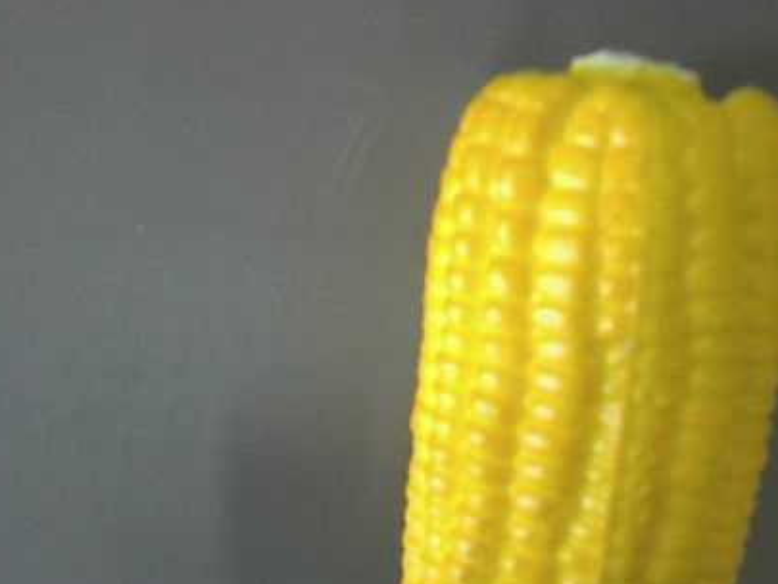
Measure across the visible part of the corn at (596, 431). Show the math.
Actual span ≈ 4.8 cm
Edge pixels: (416, 409), (765, 453)
Apparent span = √((765 − 416)² + (453 − 409)²) = 352 px
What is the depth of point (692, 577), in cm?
11.9
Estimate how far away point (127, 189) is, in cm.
14.6
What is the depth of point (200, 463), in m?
0.155
